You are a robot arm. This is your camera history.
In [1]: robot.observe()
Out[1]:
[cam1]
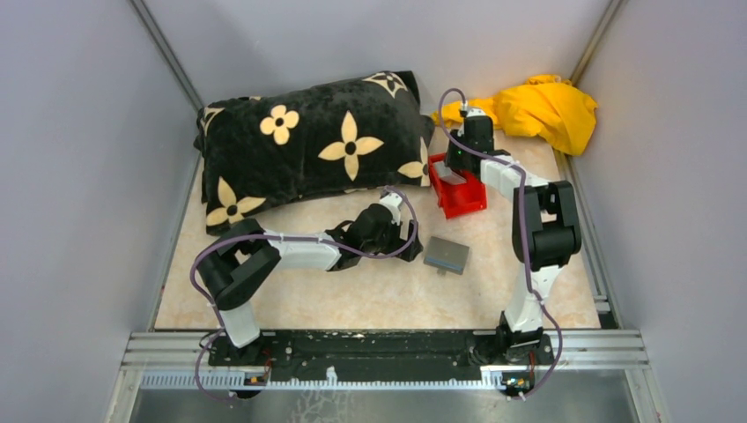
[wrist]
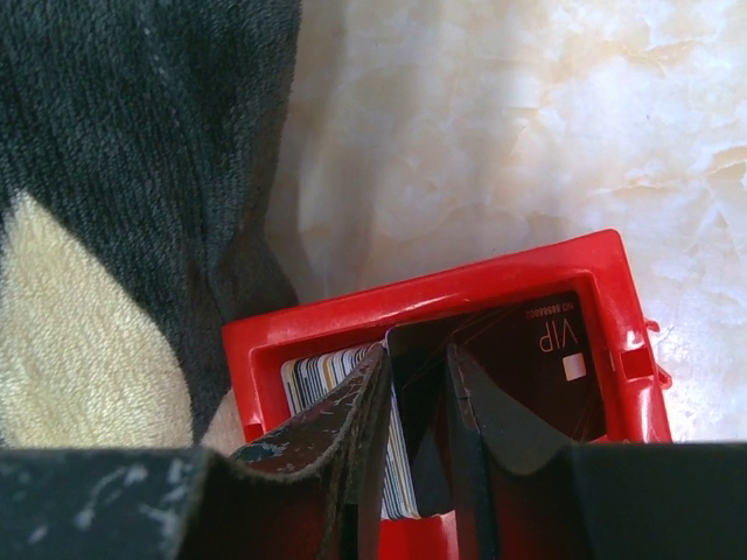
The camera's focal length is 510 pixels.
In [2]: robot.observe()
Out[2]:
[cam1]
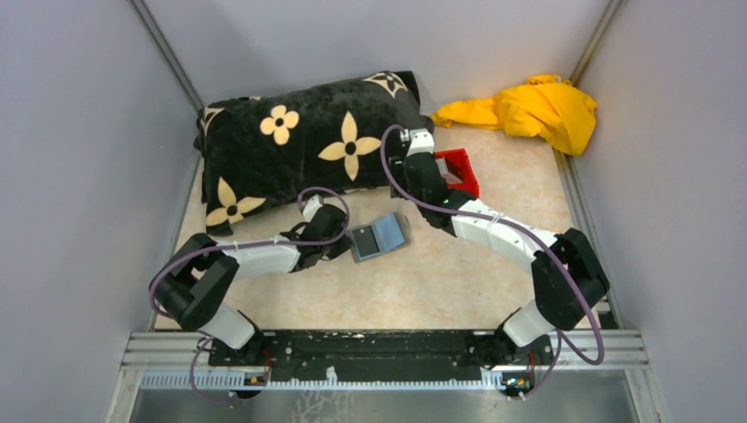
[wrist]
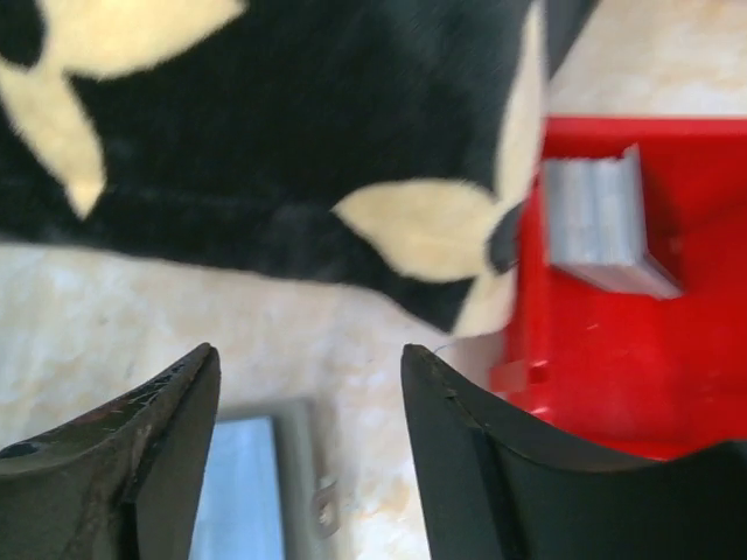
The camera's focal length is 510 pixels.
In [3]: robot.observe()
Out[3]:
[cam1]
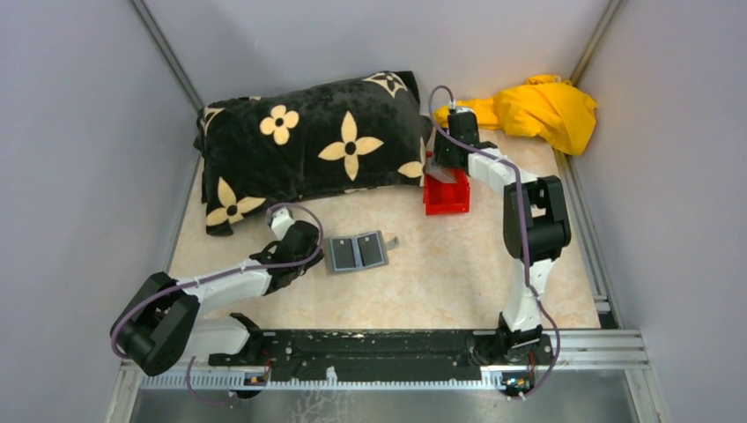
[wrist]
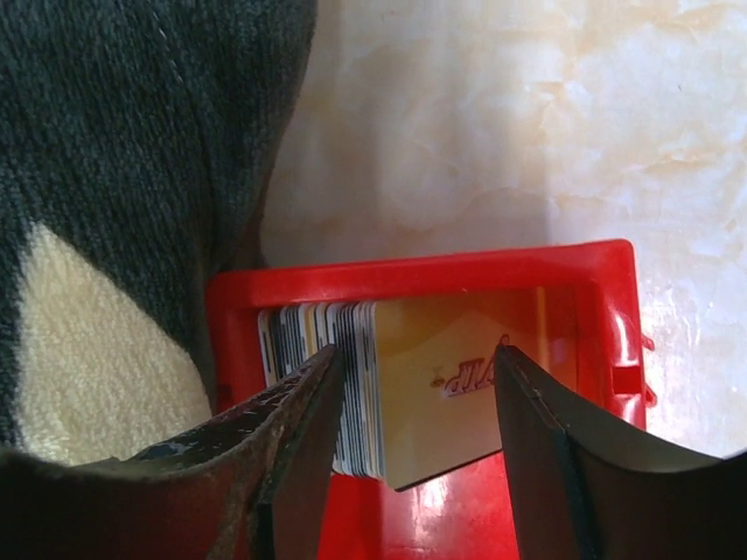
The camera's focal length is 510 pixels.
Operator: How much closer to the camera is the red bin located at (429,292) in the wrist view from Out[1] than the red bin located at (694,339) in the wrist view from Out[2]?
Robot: 12.3 centimetres.
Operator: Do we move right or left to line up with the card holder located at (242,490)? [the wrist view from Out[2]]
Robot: Left.
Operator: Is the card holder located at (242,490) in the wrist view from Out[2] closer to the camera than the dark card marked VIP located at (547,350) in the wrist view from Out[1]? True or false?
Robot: False.
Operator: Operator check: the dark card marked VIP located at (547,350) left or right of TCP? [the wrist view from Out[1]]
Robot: Right.
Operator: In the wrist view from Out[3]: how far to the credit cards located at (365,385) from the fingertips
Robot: 1.9 centimetres.
